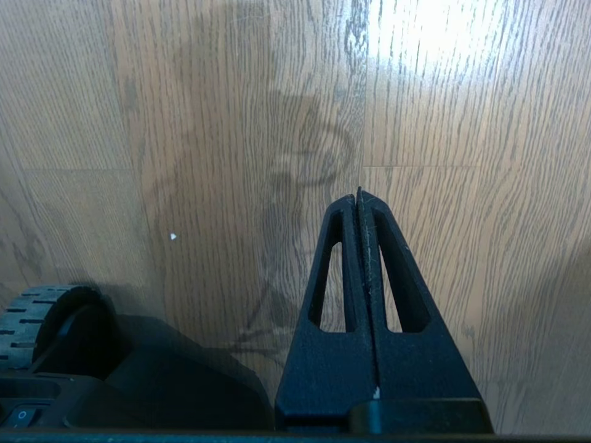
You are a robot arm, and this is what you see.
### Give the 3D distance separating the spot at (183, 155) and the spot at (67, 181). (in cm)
Straight line: 14.2 cm.

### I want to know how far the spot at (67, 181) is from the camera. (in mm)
The spot at (67, 181) sits about 465 mm away.

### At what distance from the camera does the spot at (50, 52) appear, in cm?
The spot at (50, 52) sits about 40.7 cm away.

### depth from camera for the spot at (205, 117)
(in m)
Approximately 0.421 m.

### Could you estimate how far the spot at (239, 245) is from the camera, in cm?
Approximately 47.8 cm.

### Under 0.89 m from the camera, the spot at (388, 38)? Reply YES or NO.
YES

